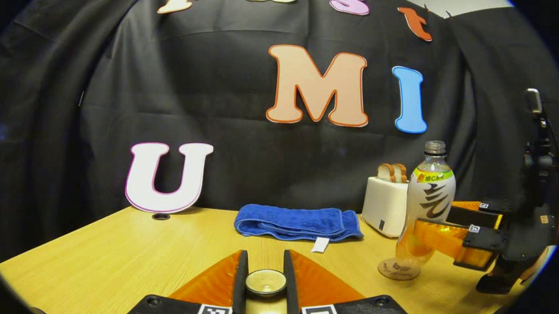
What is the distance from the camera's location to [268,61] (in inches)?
26.99

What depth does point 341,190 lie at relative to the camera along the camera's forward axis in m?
0.74

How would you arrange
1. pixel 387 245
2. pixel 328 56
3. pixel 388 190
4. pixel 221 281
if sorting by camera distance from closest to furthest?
1. pixel 221 281
2. pixel 387 245
3. pixel 388 190
4. pixel 328 56

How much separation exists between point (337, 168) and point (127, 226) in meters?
0.70

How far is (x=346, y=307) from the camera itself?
66 mm

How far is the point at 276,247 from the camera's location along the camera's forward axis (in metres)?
0.43

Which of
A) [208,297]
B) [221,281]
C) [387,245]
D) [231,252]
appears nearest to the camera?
[208,297]

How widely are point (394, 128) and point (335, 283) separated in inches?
31.11

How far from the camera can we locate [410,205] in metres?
0.24

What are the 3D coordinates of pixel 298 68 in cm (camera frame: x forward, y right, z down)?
(67.1, 6.9, -35.3)

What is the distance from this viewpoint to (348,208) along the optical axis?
29.47 inches

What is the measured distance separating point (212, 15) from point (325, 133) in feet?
2.46

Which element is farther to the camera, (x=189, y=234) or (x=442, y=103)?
(x=442, y=103)

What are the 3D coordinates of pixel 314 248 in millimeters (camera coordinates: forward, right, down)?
(427, 80, 233)

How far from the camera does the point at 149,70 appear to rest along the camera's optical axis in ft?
2.29

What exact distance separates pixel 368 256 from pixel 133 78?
3.527ft

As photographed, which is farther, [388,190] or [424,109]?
[424,109]

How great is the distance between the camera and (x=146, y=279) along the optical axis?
0.731 ft

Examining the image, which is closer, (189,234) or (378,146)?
(189,234)

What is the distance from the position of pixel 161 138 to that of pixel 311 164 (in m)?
0.59

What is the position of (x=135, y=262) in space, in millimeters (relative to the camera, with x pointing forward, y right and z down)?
(259, -253, 211)

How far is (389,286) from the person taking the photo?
0.828ft

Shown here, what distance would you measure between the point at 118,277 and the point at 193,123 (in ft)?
2.18
